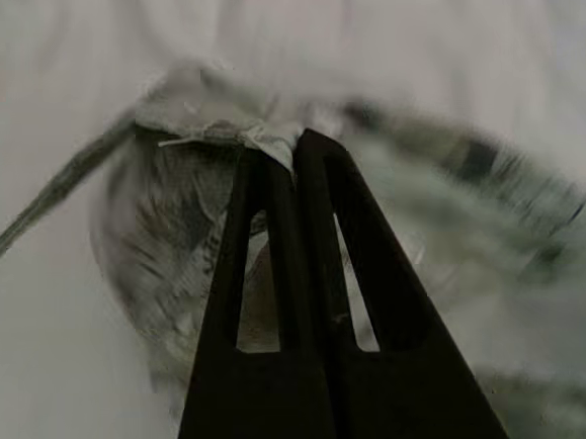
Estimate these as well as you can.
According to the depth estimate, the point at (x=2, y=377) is 11.2 in from the camera.
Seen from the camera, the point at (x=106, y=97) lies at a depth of 12.9 in.
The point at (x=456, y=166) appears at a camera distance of 11.6 in.
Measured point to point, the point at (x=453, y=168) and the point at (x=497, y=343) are 3.0 in apart.
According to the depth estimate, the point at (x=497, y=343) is 10.4 in from the camera.
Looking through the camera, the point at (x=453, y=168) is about 11.6 in away.
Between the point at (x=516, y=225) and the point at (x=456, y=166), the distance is 1.5 in.
